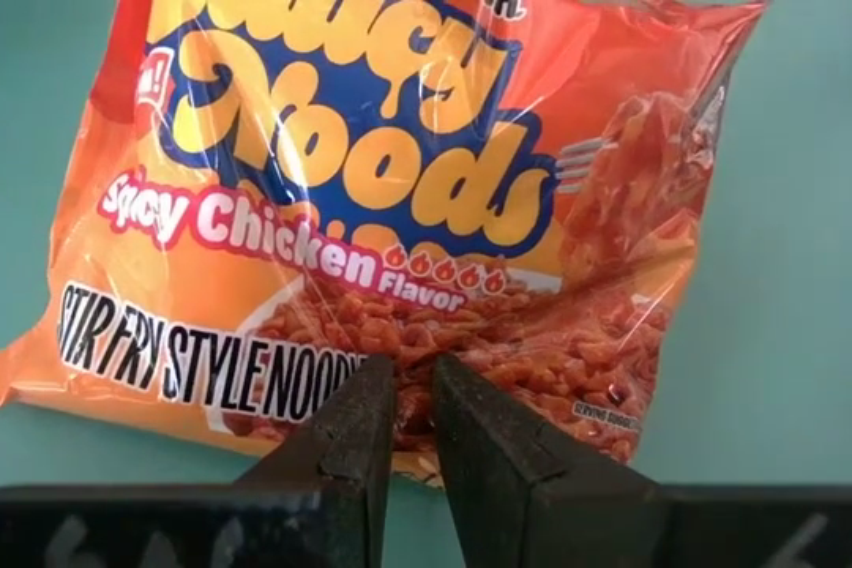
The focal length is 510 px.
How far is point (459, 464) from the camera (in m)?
0.08
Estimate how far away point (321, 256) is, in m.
0.10
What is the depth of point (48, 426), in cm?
10.7
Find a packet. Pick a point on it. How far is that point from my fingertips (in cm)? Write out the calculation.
Where the fingertips would meet: pixel (411, 378), depth ~ 11.0 cm
Packet: pixel (382, 175), depth ~ 9.5 cm
Forward = object depth - fingertip depth = 9.5 - 11.0 = -1.5 cm
Right of the fingertips ~ -0.7 cm
Down from the fingertips ~ -4.0 cm
Straight-line distance = sqrt(forward**2 + right**2 + down**2) = sqrt((-1.5)**2 + (-0.7)**2 + (-4.0)**2) = 4.3 cm
